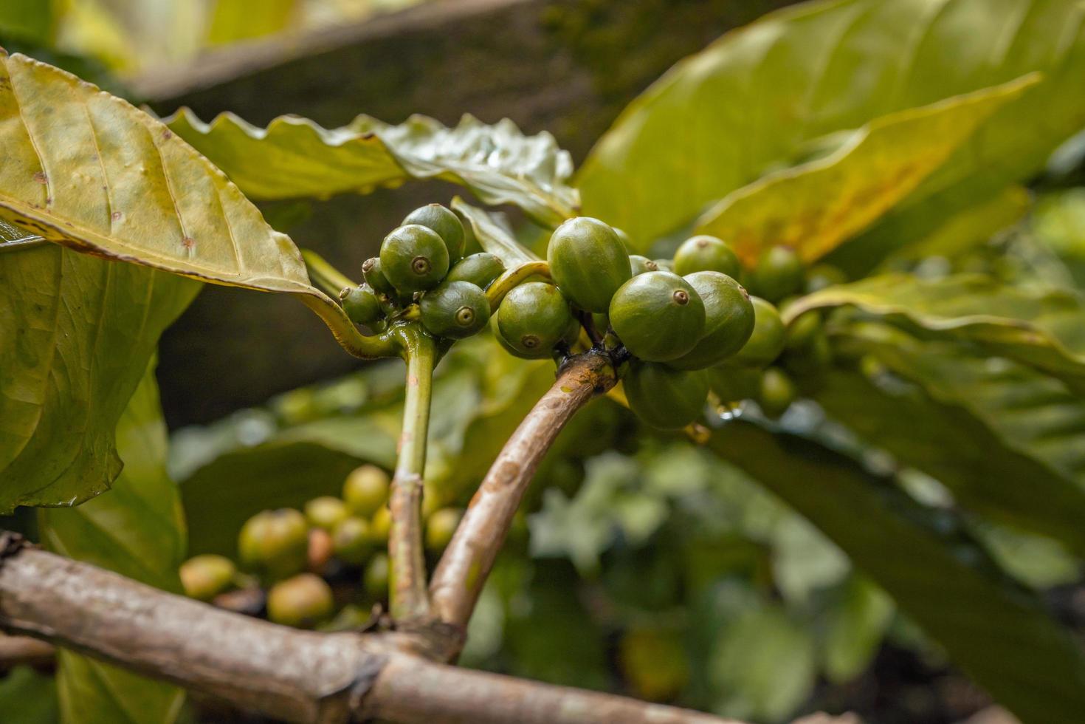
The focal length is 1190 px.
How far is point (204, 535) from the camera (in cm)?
31.5
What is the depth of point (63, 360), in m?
0.18
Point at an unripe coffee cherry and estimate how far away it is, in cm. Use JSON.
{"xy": [658, 316], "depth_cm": 15.8}
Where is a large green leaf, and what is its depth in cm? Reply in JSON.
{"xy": [387, 157], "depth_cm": 21.4}
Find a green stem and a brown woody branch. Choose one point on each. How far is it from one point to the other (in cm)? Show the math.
Green stem: pixel (410, 480), depth ≈ 14.2 cm
Brown woody branch: pixel (510, 486), depth ≈ 14.2 cm
Difference in the image plane ≈ 1.2 cm
Depth difference = 14.2 - 14.2 = 0.0 cm
Total distance = sqrt(difference in the image plane^2 + depth difference^2) = sqrt(1.2^2 + 0.0^2) = 1.2 cm
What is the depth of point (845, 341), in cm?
26.9
